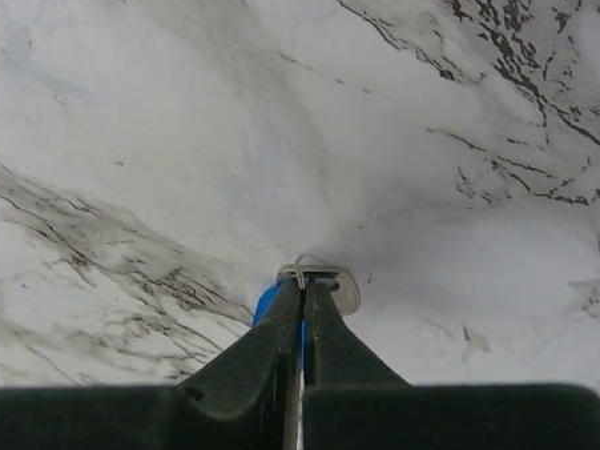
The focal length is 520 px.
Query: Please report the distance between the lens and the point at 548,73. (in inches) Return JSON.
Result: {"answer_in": 4.0}
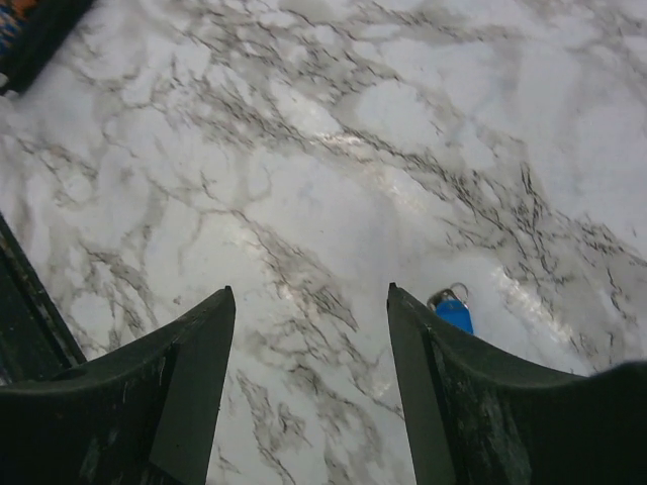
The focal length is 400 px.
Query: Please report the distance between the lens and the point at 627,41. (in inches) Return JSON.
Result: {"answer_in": 9.5}
